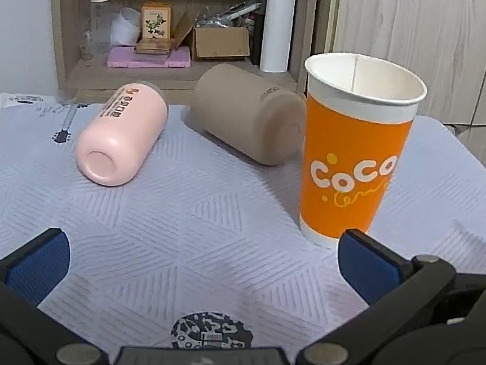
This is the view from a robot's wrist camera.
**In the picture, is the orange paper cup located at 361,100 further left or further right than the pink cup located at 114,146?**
right

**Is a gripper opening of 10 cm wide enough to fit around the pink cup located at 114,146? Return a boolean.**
true

